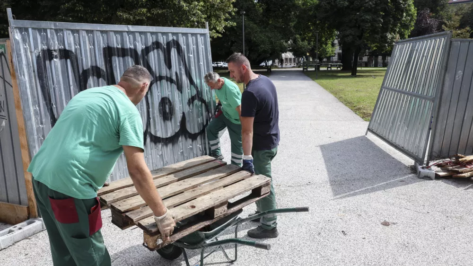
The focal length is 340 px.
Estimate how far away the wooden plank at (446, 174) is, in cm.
559.0
